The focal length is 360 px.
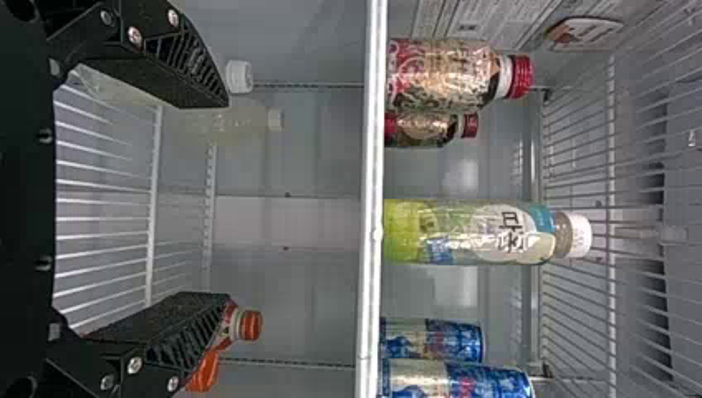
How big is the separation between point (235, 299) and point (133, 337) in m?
0.54

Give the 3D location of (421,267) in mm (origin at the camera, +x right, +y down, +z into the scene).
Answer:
(110, 120, 612)

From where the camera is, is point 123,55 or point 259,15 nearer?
point 123,55

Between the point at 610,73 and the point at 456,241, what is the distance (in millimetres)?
318

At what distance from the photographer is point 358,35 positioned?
1.427 ft

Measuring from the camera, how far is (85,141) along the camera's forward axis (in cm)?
35.4

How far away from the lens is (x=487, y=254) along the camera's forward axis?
0.962 feet

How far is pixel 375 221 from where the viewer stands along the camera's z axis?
26.6 cm

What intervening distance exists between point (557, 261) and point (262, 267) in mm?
481

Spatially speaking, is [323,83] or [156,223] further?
[323,83]

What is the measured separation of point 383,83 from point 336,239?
38.7 centimetres

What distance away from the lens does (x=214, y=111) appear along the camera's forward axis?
45.5 cm

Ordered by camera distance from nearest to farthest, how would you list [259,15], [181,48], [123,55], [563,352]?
[123,55] < [181,48] < [259,15] < [563,352]

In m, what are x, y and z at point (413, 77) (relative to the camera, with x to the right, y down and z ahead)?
(0.047, -0.100, 0.299)

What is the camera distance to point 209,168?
61.0cm

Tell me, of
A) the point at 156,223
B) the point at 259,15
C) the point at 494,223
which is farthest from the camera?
the point at 156,223

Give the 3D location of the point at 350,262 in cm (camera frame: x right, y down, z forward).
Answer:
(-1.1, 11.3, 62.0)

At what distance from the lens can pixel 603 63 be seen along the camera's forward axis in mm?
446

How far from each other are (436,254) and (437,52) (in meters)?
0.17

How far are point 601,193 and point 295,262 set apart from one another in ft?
1.50

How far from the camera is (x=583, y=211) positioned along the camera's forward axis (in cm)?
48.1

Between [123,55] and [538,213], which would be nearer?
[123,55]

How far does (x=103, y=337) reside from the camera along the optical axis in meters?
0.11
